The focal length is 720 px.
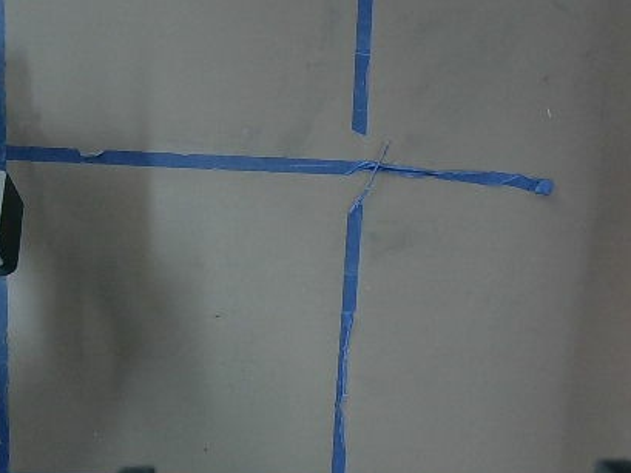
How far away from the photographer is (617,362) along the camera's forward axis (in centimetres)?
51.0

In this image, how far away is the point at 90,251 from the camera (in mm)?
493

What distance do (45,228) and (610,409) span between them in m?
0.417

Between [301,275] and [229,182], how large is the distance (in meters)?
0.081

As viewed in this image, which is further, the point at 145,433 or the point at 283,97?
the point at 145,433

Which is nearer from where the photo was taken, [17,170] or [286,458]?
[17,170]

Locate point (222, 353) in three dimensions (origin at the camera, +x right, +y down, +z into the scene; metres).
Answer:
(-0.065, 0.082, 0.506)

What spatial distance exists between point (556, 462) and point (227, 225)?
0.959ft

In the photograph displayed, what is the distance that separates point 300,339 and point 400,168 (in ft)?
0.453

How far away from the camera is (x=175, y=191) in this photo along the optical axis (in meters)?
0.486

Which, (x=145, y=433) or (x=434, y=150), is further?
(x=145, y=433)

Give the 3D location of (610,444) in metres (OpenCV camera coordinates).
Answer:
(0.213, 0.151, 0.520)

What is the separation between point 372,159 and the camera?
484 millimetres

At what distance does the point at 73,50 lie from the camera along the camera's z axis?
18.50 inches

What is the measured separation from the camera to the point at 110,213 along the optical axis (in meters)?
0.488

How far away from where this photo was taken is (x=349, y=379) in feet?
1.672

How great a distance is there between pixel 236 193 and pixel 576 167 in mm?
231

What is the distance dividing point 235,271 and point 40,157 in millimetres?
151

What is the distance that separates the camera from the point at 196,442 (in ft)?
1.695

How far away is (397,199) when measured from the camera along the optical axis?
48.8 cm

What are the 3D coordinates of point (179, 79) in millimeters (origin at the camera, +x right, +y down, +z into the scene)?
(-90, -104, 474)
